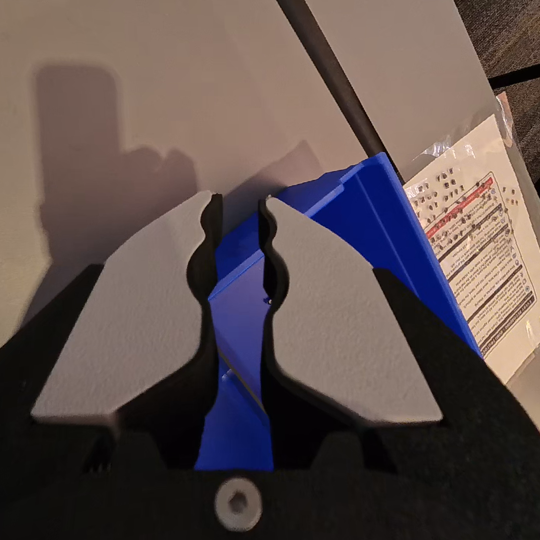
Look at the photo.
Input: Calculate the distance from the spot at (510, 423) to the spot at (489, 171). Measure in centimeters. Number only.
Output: 43.4
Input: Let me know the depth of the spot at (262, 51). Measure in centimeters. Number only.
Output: 28.9
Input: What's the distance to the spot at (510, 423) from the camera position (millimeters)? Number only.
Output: 68
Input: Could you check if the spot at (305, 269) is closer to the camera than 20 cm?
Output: Yes.
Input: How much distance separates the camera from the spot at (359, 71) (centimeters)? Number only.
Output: 33.6
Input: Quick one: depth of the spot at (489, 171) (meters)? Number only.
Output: 0.433
